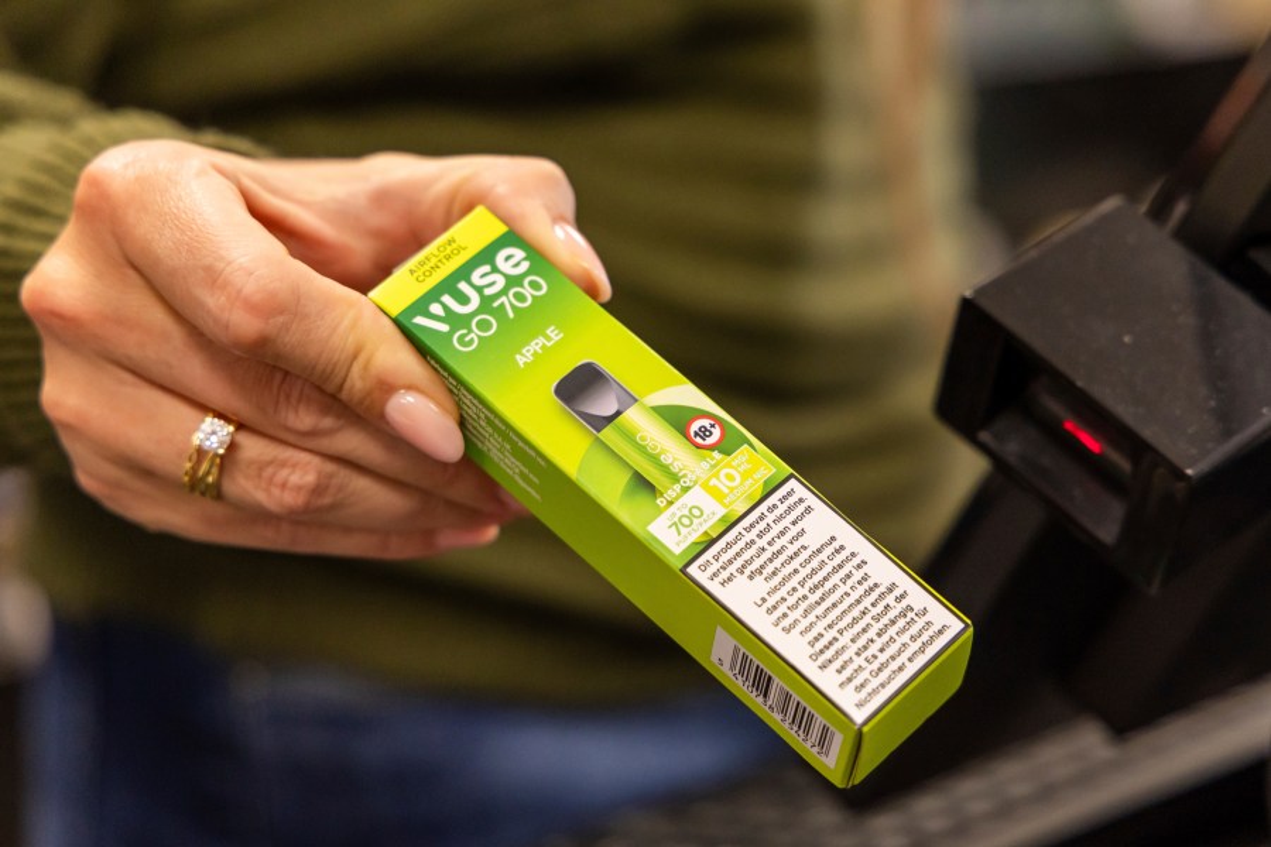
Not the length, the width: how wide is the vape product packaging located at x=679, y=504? About 1.3 inches
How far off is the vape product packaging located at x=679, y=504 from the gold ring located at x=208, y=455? About 3.7 inches
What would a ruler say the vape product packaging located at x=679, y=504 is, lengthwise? About 4.4 inches
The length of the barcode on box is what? About 1.0 inches
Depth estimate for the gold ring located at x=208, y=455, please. About 14.0 inches
